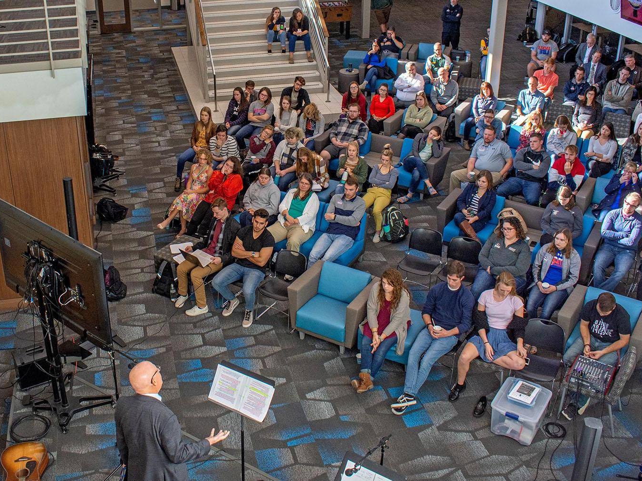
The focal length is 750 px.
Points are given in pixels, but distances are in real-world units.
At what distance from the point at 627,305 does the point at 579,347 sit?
0.67 m

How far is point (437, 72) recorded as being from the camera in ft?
47.2

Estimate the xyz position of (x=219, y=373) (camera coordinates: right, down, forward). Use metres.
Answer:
(-0.75, 0.98, 5.52)

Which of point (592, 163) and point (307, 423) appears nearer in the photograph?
point (307, 423)

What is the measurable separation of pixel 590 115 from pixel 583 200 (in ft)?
9.63

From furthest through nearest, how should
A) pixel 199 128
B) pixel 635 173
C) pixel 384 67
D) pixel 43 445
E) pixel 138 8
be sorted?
pixel 138 8, pixel 384 67, pixel 199 128, pixel 635 173, pixel 43 445

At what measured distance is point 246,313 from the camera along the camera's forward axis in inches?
333

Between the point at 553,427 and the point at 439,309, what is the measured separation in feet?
4.94

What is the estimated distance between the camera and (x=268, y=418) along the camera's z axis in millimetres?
7077

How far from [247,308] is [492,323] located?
271 cm

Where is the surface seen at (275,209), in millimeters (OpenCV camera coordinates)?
(-590, -399, 9704)

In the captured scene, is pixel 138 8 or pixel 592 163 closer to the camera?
pixel 592 163

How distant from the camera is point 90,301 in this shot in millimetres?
5952

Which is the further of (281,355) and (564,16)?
(564,16)

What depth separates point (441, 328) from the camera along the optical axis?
293 inches

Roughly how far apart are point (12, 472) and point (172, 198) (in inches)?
231

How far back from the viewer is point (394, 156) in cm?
1173

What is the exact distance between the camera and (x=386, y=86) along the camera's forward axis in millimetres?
12733

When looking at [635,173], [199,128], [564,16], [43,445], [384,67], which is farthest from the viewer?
[564,16]

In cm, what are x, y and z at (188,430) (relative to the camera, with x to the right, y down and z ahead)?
(-122, 176, 691)

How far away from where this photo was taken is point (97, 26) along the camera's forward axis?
2191 cm

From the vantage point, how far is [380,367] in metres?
7.69

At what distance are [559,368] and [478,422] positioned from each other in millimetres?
949
